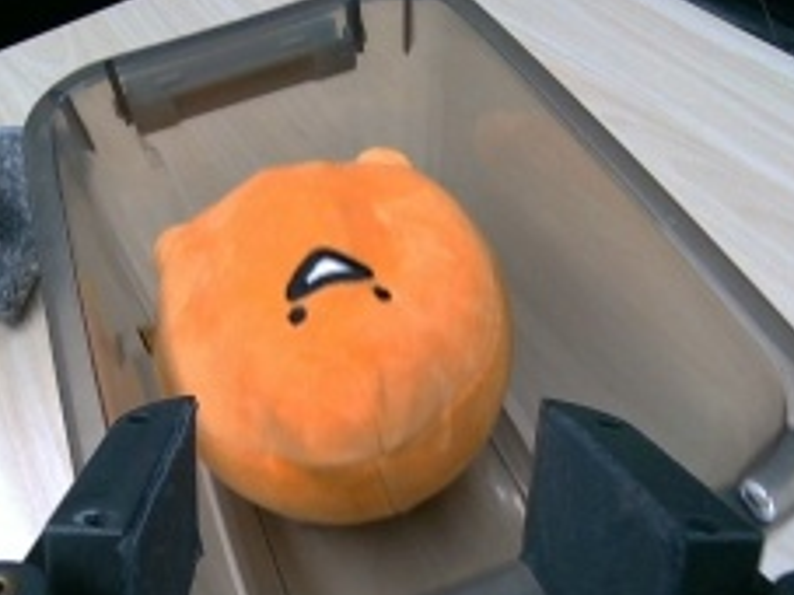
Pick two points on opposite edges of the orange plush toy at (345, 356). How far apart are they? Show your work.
Actual size ≈ 12.5 cm
Edge pixels: (255, 175), (418, 501)
Apparent size = √((418 − 255)² + (501 − 175)²) = 364 px
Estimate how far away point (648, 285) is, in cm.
21.1
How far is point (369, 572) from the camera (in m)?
0.287
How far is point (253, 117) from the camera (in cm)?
30.5
